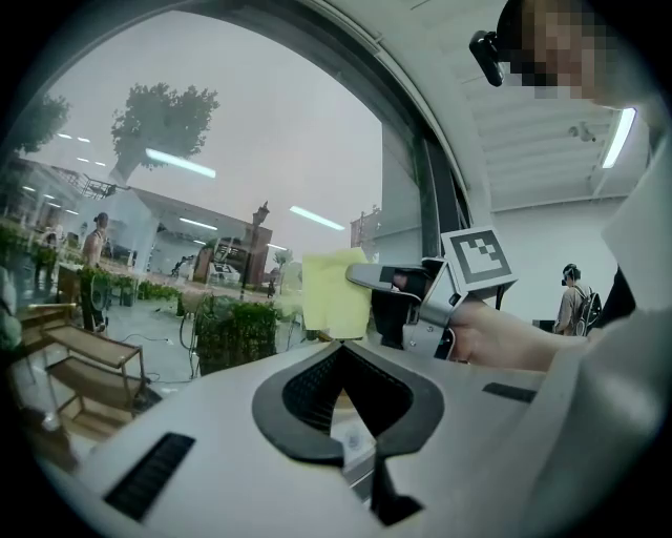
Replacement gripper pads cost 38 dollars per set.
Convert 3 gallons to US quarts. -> 12 quarts
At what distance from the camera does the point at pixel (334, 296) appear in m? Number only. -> 0.213
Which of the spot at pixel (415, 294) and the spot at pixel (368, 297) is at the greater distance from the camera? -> spot at pixel (368, 297)
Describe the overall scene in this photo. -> A fisheye view looks out from a pale device with dark gripper jaws, beside a large window in a bright, white-walled room. A hand wearing a metal and black gripping device holds a yellow sheet against the glass, and another person wearing a headset and backpack stands in the background. Greenery, a tree and a grey sky show through the window, mixed with reflections of the room.
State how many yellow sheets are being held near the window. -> There is one yellow sheet.
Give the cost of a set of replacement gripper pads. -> 38 dollars
